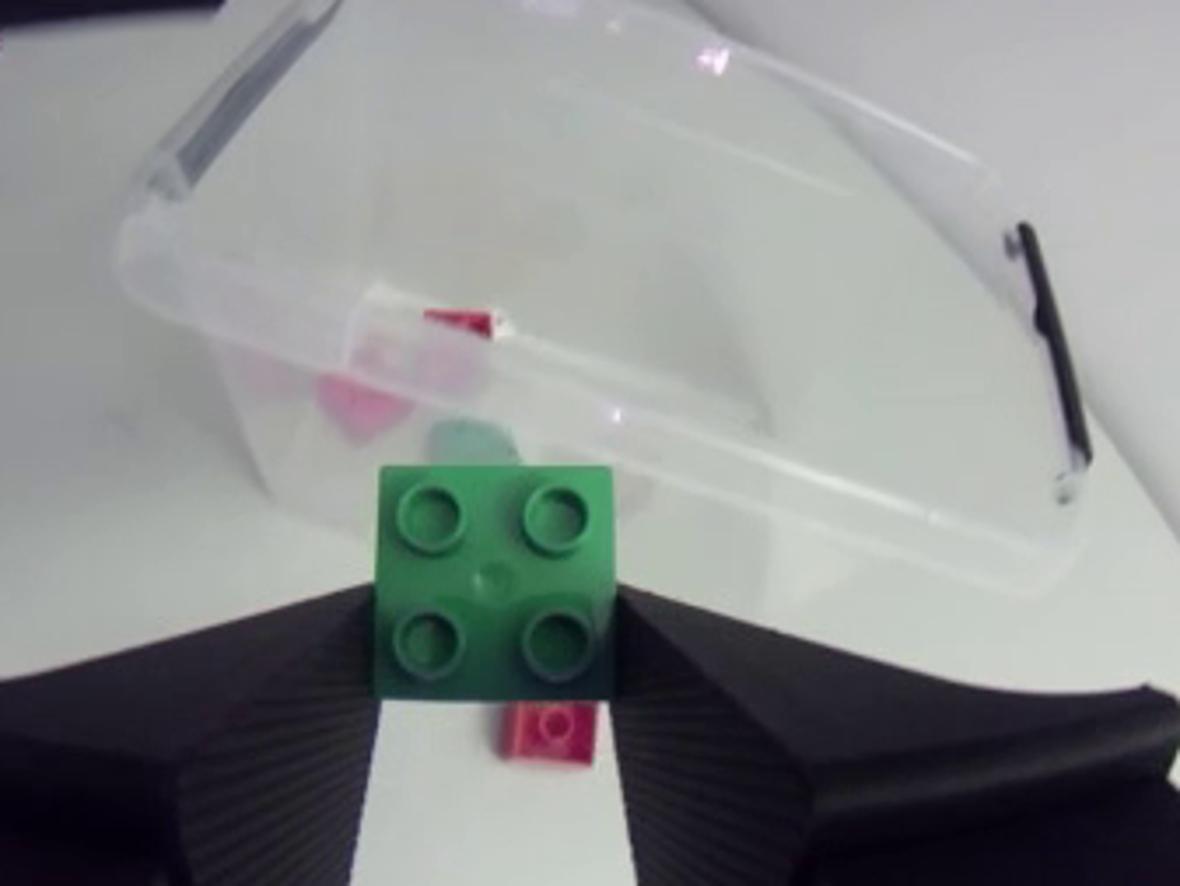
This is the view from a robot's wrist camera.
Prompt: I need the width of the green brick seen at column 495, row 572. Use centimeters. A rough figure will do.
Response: roughly 3 cm

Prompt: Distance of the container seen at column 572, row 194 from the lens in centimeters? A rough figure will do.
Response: roughly 34 cm

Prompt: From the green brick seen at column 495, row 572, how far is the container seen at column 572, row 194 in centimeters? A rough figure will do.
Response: roughly 26 cm

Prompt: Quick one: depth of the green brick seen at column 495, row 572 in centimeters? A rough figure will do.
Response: roughly 10 cm

